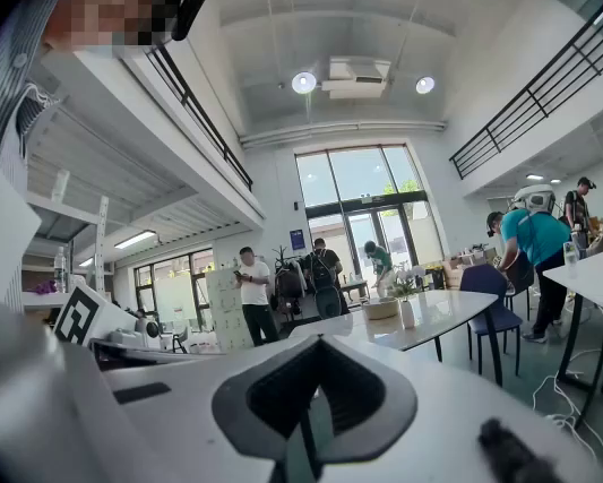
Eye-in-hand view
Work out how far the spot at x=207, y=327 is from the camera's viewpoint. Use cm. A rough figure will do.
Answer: 405 cm
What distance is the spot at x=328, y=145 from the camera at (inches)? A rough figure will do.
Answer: 179 in
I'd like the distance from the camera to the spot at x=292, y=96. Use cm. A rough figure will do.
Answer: 400 cm
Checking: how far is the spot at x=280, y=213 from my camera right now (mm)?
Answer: 4145 mm
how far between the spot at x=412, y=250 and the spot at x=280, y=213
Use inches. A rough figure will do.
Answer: 140 in
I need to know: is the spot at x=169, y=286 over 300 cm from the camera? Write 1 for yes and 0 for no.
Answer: 1
